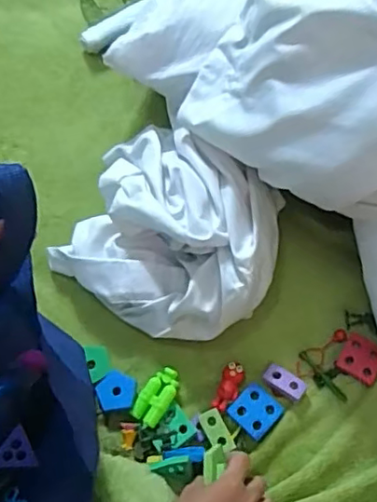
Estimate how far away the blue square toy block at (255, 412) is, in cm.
71.7
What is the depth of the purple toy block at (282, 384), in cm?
73.0
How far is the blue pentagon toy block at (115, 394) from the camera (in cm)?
72.8
